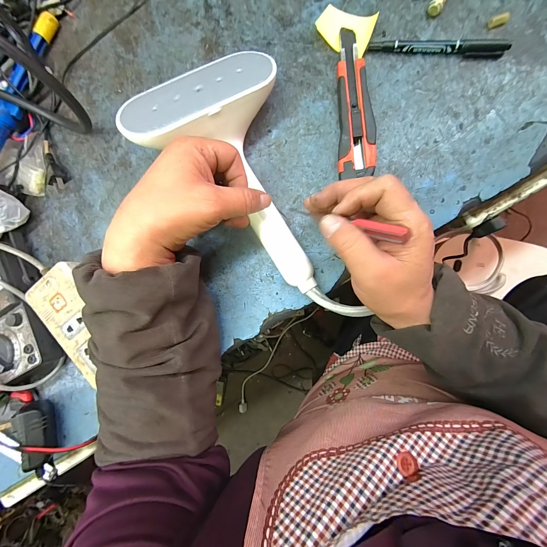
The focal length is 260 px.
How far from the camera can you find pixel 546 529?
137mm

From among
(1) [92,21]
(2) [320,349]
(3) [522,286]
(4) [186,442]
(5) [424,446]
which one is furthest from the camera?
(2) [320,349]

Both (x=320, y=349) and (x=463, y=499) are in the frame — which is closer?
(x=463, y=499)

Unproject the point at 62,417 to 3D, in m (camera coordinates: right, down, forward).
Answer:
(-0.279, 0.191, 0.348)

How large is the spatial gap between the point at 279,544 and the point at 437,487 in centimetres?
11.0

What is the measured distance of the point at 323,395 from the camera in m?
0.36

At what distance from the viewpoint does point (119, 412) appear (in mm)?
232

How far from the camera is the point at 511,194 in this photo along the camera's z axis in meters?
0.30

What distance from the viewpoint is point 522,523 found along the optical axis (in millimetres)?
138

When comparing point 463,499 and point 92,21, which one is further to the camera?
point 92,21

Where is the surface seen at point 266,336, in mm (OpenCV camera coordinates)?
(-28, 256, 1076)

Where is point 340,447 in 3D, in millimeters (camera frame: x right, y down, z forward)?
(60, 156, 235)

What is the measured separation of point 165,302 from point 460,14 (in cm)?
42.2

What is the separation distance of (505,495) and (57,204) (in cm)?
52.9

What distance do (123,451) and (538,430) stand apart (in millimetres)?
372

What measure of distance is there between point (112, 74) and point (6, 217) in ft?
0.76

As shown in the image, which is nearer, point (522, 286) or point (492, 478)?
point (492, 478)

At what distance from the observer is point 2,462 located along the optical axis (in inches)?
14.05

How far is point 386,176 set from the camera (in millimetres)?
201

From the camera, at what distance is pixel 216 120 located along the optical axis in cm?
25.6

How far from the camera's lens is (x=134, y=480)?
0.23m

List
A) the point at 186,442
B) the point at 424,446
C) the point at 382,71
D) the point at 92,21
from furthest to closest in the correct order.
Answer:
the point at 92,21 > the point at 382,71 > the point at 186,442 > the point at 424,446

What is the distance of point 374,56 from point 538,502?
40.1 centimetres
